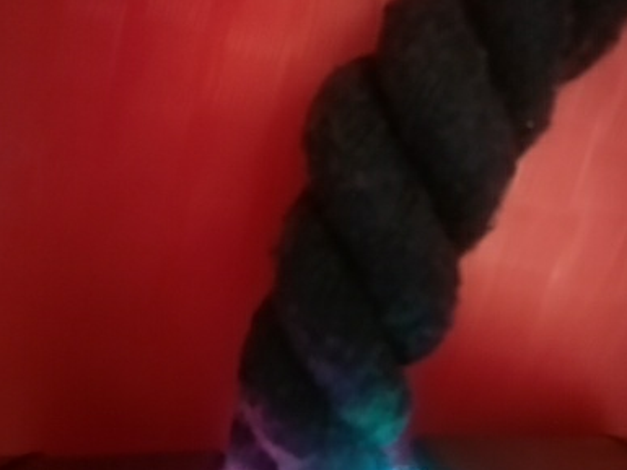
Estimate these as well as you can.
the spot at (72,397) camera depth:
6.6 cm
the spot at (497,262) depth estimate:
6.7 cm
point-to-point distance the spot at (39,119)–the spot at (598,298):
7.2 cm
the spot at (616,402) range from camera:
7.0 cm
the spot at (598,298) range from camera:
6.8 cm
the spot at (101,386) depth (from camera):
6.6 cm
